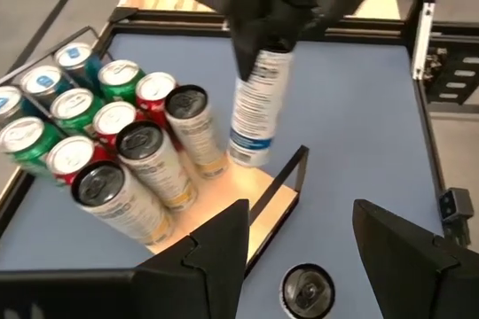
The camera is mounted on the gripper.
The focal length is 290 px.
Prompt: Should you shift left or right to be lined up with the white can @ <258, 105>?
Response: Left, as far as I can tell.

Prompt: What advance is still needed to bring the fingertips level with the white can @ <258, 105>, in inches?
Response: Approximately 9 in.

